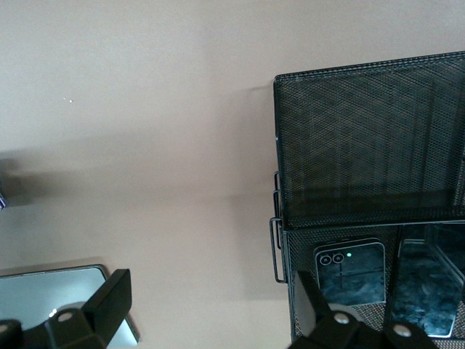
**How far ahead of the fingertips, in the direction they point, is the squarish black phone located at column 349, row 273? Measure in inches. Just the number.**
5.2

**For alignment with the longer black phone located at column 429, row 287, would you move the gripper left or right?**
right

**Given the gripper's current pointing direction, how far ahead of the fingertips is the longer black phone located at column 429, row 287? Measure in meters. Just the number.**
0.127

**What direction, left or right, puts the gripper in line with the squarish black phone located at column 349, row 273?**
right

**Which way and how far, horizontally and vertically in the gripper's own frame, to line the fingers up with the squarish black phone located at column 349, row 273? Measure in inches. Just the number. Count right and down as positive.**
5.4, 2.4

